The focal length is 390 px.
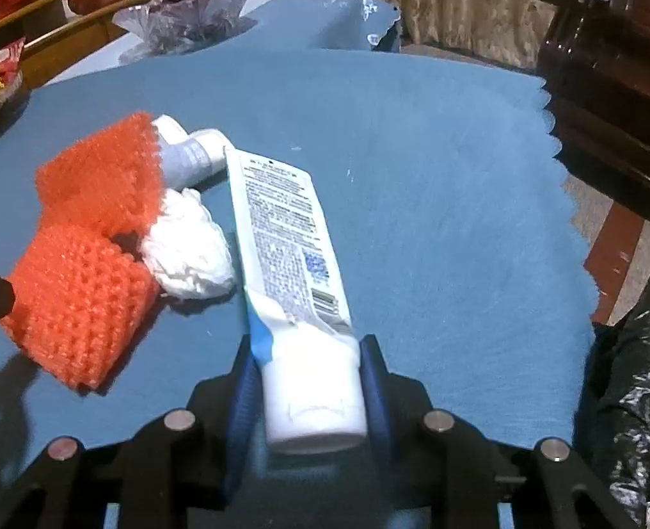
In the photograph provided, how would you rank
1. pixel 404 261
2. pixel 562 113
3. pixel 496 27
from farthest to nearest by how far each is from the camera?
1. pixel 496 27
2. pixel 562 113
3. pixel 404 261

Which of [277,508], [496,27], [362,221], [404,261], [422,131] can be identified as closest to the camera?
[277,508]

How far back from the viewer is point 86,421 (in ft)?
0.50

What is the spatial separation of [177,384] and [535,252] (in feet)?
0.66

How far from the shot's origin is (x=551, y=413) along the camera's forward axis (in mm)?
140

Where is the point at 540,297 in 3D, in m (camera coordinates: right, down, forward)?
(0.112, 0.018, 0.182)

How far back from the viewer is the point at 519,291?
18.6cm

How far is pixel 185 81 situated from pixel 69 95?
0.23 metres

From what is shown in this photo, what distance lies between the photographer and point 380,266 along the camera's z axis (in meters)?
0.20

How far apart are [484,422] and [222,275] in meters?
0.13

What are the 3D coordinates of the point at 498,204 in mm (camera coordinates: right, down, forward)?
(110, -37, 230)

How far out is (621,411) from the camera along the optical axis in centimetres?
10.7

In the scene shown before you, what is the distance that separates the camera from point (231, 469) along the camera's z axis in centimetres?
7.2

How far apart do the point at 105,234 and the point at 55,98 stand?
1.583 ft

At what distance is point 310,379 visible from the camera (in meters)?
0.10

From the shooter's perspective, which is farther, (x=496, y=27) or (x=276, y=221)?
(x=496, y=27)

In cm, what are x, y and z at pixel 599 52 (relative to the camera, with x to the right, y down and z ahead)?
(91.2, -67.9, 91.1)

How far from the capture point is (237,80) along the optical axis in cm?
38.4

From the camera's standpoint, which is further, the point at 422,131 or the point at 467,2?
the point at 467,2

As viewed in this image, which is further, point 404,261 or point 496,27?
point 496,27

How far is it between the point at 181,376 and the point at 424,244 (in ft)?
0.47

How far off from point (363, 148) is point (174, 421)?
0.790ft

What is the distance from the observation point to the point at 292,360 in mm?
101
